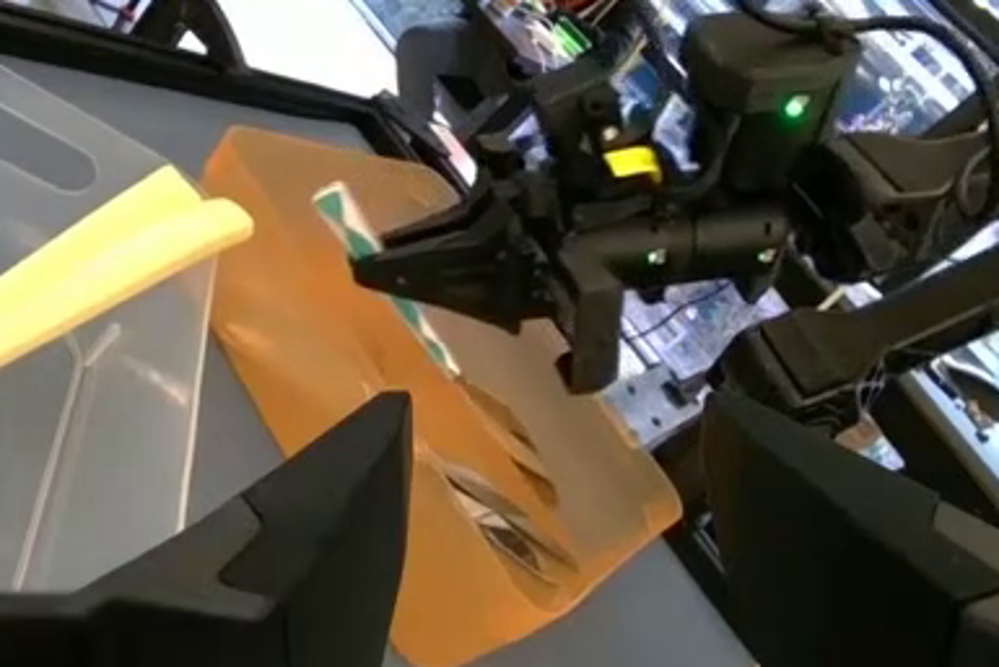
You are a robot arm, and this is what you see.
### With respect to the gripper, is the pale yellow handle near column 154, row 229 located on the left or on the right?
Left

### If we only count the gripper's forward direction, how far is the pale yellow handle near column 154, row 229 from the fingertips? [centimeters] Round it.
15 cm

